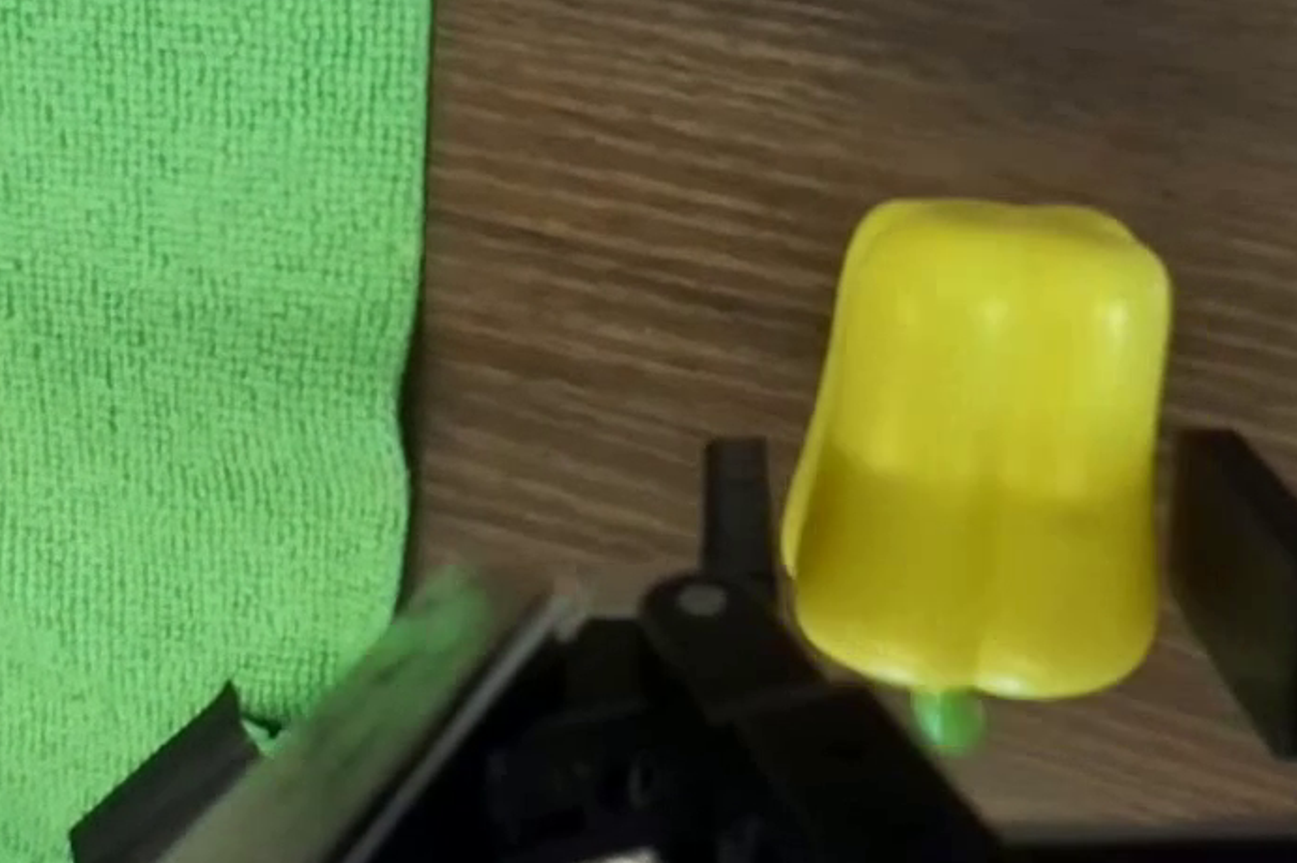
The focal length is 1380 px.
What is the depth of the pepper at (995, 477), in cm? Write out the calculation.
Physical size: about 4.3 cm
Edge pixels: (795, 468), (1157, 485)
Apparent size = sqrt((1157 - 795)^2 + (485 - 468)^2) = 362 px
Distance from the camera = focal length * physical size / apparent size = 1380 * 4.3 / 362 = 16.4 cm
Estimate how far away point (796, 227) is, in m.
0.20
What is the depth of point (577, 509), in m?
0.22
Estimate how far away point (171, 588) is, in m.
0.23
